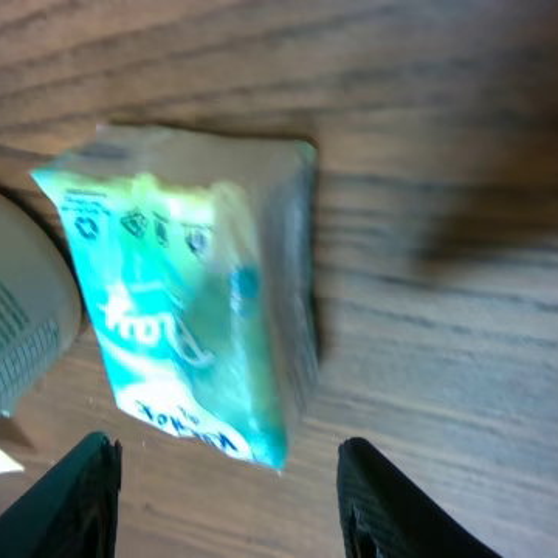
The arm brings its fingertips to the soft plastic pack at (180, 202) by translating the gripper 1.0 centimetres left, 4.7 centimetres up and 1.2 centimetres forward.
